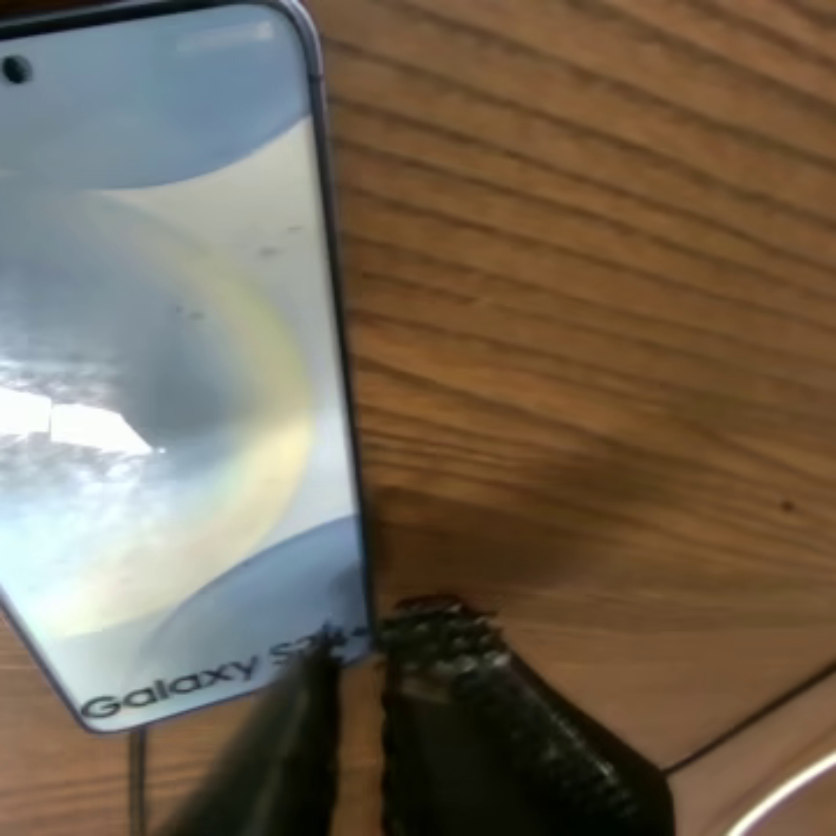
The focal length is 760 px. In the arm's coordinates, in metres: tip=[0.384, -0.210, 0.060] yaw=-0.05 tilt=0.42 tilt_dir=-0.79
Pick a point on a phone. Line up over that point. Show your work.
Phone: pixel (29, 189)
Spot straight below the gripper: (262, 407)
Offset right in the image ≈ -0.027 m
Offset up in the image ≈ 0.045 m
Image right, in the arm's axes = (cos(yaw), sin(yaw)) = (cos(-0.05), sin(-0.05)) = (0.999, -0.050)
Image up, in the arm's axes = (-sin(yaw), cos(yaw)) = (0.050, 0.999)
Move = offset right · image right + offset up · image up = -0.027 · (0.999, -0.050) + 0.045 · (0.050, 0.999) = (-0.025, 0.046) m
Target = tip + move = (0.384, -0.210) + (-0.025, 0.046) = (0.359, -0.164) m
Distance to move = √((-0.025)² + 0.046²) = 0.052 m
Lined up to begin with (within 0.02 m)? 0.052 ≥ 0.02, so no
